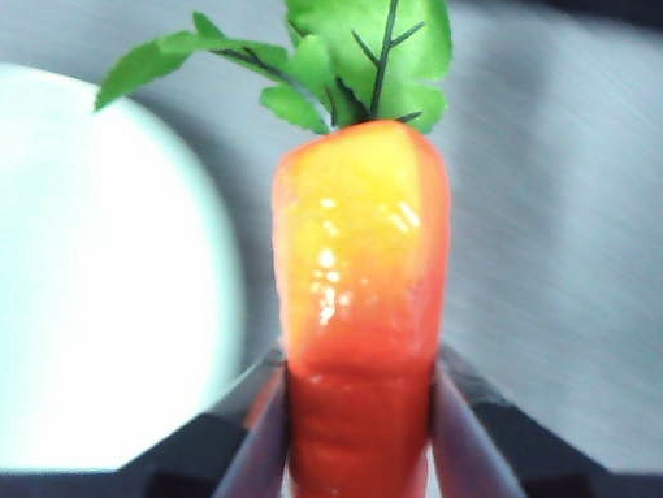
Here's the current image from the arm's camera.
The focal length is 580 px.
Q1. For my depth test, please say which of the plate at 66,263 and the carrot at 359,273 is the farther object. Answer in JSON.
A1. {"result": "plate"}

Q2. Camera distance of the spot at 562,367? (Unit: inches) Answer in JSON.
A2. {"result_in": 7.3}

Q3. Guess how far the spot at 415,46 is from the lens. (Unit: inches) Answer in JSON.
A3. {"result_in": 4.6}

